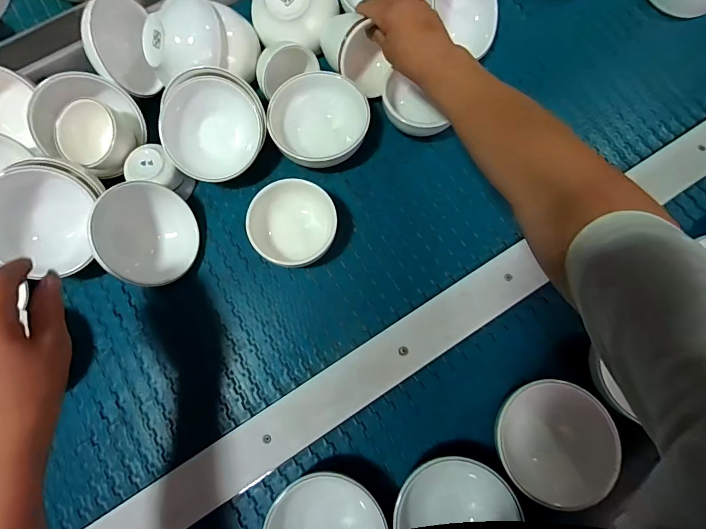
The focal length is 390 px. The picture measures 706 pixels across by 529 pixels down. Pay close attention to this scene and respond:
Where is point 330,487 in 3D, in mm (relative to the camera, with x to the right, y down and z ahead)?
(-24, 235, 417)

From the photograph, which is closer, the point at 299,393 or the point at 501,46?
the point at 299,393

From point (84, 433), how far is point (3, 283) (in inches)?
9.60

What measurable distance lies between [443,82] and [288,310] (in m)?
0.296

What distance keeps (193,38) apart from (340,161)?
0.220m

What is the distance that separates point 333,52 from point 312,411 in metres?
0.437

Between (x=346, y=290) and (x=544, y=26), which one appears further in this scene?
(x=544, y=26)

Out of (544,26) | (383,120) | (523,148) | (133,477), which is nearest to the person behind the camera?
(523,148)

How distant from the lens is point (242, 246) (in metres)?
0.470

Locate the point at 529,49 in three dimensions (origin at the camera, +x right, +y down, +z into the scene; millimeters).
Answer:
(244, -299, 548)

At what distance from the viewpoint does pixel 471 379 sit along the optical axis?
447 mm

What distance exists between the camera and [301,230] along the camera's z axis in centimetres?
47.1

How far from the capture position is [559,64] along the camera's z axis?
0.549 m

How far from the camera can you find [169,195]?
443 millimetres

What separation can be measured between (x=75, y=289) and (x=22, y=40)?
337 millimetres

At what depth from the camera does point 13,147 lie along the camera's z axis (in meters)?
0.438

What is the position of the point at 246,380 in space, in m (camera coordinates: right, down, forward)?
(-0.122, 0.131, 0.441)

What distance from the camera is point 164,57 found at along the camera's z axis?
436 mm

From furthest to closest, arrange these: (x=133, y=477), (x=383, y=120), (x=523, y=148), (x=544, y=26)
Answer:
(x=544, y=26) → (x=383, y=120) → (x=133, y=477) → (x=523, y=148)

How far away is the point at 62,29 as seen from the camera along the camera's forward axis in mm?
497

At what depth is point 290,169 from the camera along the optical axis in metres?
0.486

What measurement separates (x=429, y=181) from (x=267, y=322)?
267 mm
